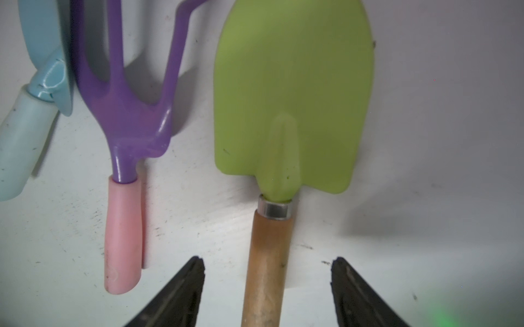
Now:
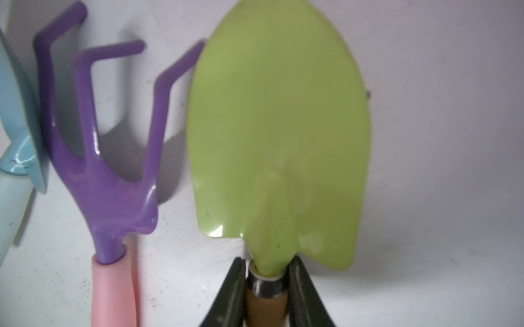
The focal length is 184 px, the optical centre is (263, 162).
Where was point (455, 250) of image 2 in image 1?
[412, 183]
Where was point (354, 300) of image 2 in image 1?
[329, 227]
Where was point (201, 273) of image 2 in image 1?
[202, 203]
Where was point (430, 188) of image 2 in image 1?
[396, 128]
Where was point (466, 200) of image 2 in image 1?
[423, 138]
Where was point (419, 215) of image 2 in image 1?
[386, 151]
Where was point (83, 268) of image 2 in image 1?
[95, 199]
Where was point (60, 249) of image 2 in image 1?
[75, 180]
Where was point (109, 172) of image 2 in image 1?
[130, 97]
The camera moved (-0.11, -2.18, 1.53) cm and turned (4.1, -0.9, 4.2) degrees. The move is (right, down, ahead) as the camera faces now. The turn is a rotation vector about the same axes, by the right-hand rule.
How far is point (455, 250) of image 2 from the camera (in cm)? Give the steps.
Same point in image 1: (412, 183)
Lens distortion: small
Without the rotation = (412, 183) rotated by (-4.1, 0.9, -4.2) degrees = (420, 185)
Parallax in y = 185 - 250 = -65 px
Pixels from centre = 185 - 162 = 23 px
Depth = (focal length * move down - pixels from centre * move ahead) / parallax = (184 * (-2.18) - 23 * 1.53) / (-65) = (-401.12 - 35.19) / (-65) = -436.31 / (-65) = 6.7 cm
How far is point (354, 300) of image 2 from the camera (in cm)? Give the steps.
Same point in image 1: (329, 227)
Lens distortion: small, but non-square pixels can throw off triangulation
Depth by eye: about 8.8 cm
